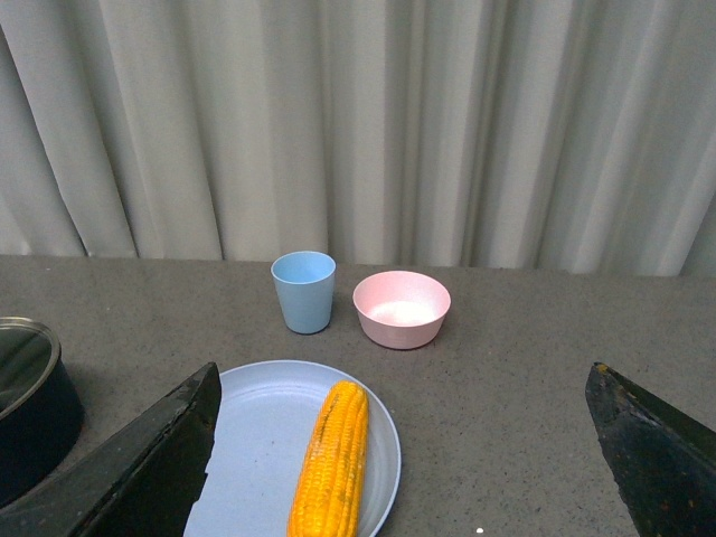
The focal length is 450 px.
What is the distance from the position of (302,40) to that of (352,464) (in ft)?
1.630

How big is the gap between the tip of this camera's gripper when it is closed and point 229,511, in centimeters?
32.7

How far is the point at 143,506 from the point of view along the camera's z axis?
0.071 m

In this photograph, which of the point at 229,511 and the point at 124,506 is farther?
the point at 229,511

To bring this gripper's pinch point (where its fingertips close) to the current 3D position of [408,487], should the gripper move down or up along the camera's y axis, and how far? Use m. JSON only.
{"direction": "down", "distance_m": 0.160}

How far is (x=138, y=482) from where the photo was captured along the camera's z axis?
0.069 meters

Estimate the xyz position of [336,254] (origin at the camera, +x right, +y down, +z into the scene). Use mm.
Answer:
(-37, -32, 745)

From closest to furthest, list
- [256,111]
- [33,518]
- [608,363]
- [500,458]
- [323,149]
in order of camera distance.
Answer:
[33,518] < [500,458] < [608,363] < [256,111] < [323,149]

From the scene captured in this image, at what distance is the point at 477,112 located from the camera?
1.967ft

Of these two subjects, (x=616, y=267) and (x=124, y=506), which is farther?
(x=616, y=267)

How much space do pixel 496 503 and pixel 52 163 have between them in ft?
2.322

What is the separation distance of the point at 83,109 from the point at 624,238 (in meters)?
0.821

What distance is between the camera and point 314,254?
575mm

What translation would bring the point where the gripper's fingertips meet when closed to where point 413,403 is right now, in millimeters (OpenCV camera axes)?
(49, 111, 360)

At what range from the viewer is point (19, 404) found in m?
0.349

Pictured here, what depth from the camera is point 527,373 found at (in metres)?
0.496

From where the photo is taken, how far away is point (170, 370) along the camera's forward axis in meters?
0.507

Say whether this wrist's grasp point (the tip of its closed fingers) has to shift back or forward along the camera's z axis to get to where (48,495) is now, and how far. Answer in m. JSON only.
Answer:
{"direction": "back", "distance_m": 0.038}

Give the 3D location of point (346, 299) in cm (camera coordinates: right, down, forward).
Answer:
(-1.7, 3.6, 62.8)

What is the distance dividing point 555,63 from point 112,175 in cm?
64.5

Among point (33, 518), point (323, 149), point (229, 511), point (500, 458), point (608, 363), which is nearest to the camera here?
point (33, 518)

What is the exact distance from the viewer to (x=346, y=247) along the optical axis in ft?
2.401

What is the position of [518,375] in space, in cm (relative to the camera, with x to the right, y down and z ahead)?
(17.8, 11.3, 49.5)

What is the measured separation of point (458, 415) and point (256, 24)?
50.6cm

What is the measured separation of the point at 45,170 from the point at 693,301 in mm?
964

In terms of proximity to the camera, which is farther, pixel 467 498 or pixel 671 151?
pixel 671 151

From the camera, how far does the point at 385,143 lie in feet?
2.032
